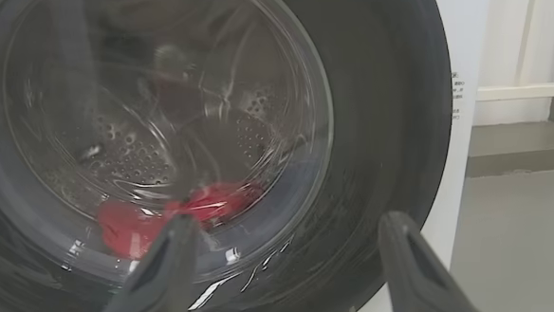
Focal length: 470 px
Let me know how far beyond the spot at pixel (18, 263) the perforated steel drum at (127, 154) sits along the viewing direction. 8.4 cm
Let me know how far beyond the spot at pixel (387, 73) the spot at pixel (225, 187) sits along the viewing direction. 13.6 cm
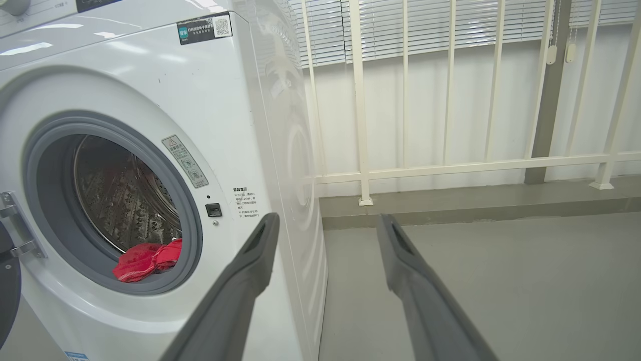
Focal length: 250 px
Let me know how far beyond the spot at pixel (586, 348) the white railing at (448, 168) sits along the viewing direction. 68.6 cm
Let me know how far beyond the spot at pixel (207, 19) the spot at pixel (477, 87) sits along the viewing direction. 86.1 cm
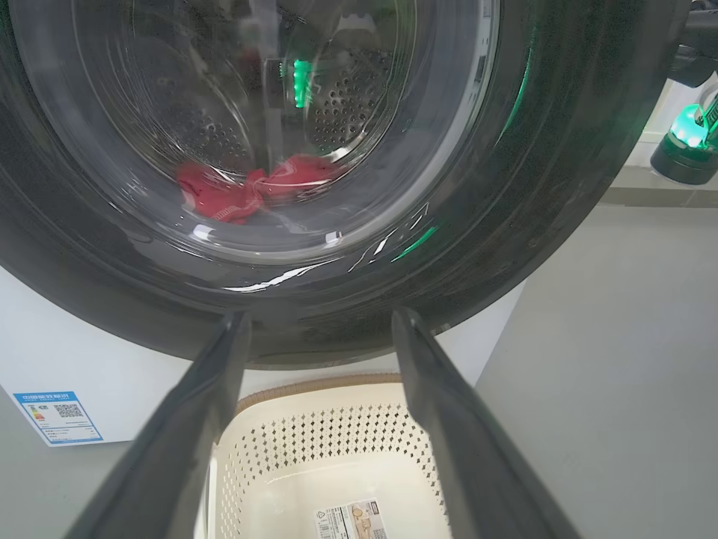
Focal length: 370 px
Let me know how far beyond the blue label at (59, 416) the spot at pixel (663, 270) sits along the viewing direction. 62.1 cm
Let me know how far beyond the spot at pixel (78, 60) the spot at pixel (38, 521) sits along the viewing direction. 12.1 cm
